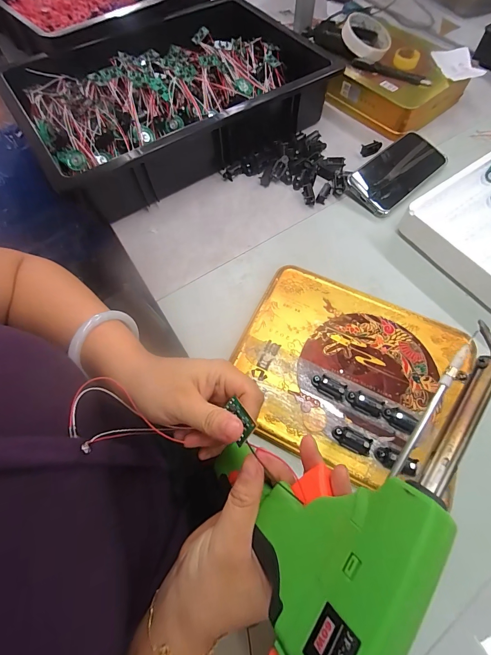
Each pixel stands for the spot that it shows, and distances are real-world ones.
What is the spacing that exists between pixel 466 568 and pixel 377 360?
183 mm

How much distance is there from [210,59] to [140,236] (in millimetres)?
312

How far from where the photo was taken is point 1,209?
72.9 cm

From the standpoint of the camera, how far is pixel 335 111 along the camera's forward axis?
510 mm

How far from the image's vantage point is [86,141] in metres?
0.437

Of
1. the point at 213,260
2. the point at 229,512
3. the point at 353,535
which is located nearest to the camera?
the point at 353,535

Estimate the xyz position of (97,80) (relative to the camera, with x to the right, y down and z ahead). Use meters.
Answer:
(-0.230, -0.387, 0.454)

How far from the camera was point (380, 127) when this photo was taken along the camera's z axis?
479 millimetres

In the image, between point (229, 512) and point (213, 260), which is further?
point (213, 260)

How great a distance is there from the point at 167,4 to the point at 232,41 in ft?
0.494

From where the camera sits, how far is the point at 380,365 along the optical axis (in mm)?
333

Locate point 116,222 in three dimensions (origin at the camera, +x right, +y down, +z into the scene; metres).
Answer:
(-0.184, -0.155, 0.440)

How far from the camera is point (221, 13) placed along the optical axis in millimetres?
509

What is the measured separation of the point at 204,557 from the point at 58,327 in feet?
0.711

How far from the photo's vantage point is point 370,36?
48.0cm

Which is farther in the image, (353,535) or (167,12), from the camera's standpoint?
(167,12)

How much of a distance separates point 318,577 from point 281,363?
201 millimetres

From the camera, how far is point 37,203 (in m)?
0.756

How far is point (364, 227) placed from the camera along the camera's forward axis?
417 mm

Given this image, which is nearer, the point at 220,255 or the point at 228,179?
the point at 220,255

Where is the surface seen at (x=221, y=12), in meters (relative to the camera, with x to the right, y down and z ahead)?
(-0.044, -0.579, 0.511)

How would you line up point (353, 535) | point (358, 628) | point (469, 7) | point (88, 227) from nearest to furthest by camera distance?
point (358, 628)
point (353, 535)
point (469, 7)
point (88, 227)

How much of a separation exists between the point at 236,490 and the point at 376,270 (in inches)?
12.42
